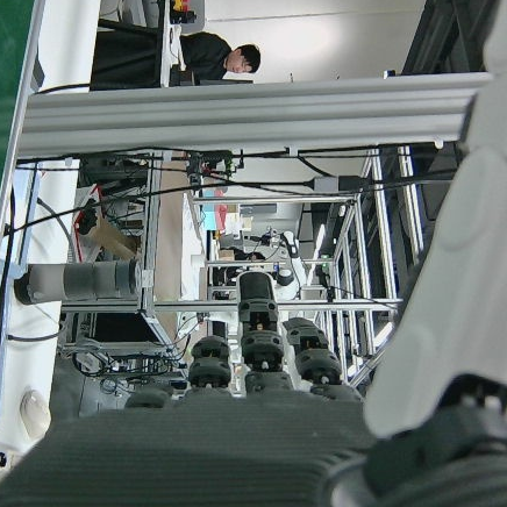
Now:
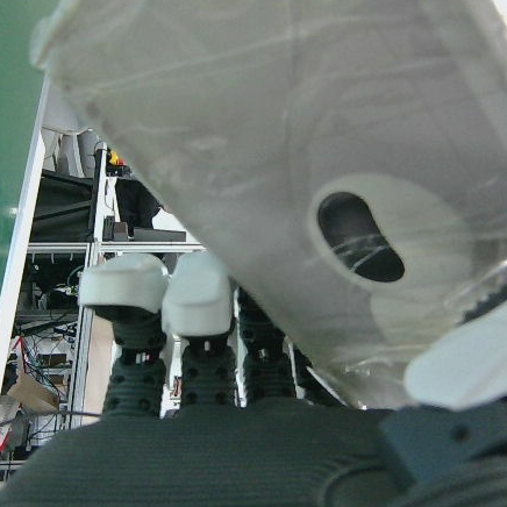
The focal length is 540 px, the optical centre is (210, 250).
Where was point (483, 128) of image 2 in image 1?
out of view
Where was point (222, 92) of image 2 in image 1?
out of view
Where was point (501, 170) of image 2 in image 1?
out of view
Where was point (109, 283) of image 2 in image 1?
out of view
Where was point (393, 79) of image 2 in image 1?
out of view
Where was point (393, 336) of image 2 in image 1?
out of view
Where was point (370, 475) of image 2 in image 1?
on the gripper
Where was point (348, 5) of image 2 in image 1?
out of view
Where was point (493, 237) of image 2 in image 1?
out of view
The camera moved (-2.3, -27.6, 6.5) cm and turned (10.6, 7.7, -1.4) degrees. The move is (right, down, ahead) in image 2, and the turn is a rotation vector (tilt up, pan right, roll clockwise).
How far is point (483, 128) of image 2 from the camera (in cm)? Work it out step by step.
Same point in image 1: out of view, so can't triangulate
Depth ≈ 9.8 cm
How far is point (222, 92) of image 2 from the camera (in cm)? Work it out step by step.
Same point in image 1: out of view, so can't triangulate
Depth ≈ 11.0 cm
